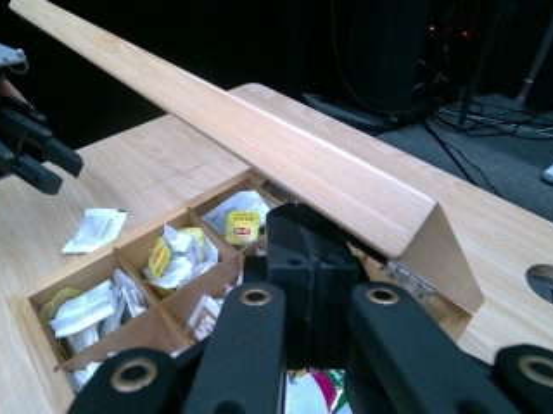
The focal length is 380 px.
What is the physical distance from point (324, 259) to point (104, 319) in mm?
231

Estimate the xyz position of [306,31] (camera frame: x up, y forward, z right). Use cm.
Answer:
(69.6, 148.9, 11.9)

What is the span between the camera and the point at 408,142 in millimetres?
1678

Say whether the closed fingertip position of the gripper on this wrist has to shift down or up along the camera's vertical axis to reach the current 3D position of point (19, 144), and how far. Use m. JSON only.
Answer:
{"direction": "up", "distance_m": 0.071}

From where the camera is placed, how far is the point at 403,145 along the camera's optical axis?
1.656m

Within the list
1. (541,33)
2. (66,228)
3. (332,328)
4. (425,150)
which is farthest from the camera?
(541,33)

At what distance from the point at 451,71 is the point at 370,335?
207.2 cm

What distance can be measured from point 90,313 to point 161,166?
279 millimetres

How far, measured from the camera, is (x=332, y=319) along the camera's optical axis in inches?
3.10

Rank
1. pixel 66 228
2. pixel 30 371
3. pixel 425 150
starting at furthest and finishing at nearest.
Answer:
pixel 425 150 → pixel 66 228 → pixel 30 371

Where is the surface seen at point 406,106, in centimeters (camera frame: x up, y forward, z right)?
(44.2, 165.6, 56.9)

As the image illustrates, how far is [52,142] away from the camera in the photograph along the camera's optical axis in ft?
1.198

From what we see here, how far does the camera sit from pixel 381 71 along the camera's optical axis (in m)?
1.599

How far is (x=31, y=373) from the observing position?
294mm

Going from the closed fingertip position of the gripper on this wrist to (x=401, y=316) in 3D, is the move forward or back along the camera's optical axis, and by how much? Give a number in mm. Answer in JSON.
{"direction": "back", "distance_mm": 49}

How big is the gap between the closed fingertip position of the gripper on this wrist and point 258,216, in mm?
221

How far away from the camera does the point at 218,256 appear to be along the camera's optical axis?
0.314 meters

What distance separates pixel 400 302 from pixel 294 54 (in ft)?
5.167

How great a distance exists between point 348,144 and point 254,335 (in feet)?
1.633

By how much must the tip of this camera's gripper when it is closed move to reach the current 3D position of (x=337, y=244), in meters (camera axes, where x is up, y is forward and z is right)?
(-0.002, -0.026, 0.008)

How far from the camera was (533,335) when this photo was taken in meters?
0.317

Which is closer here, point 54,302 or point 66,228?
point 54,302

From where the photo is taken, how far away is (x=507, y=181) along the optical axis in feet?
4.809

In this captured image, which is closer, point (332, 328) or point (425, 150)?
point (332, 328)

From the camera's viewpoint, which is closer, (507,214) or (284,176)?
(284,176)

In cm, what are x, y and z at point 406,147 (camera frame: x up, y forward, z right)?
(25.9, 164.9, 56.6)

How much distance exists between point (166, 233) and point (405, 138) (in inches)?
61.75
